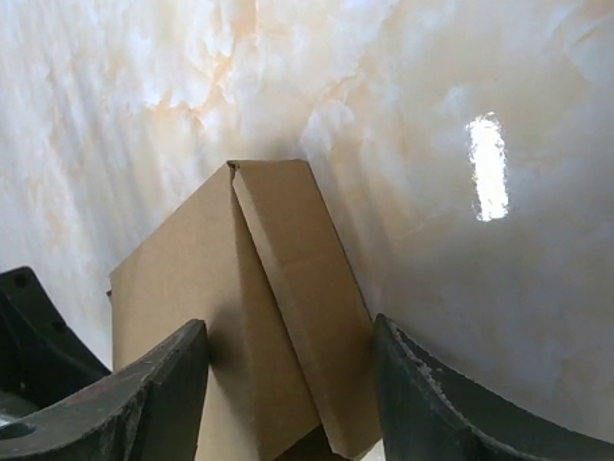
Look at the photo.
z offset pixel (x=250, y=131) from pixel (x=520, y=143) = 7.1 cm.
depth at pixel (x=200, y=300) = 15.4 cm.
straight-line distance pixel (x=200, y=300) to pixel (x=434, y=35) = 9.4 cm.
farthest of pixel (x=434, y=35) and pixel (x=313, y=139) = Pixel (x=313, y=139).
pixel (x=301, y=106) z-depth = 15.6 cm.
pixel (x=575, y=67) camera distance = 9.5 cm.
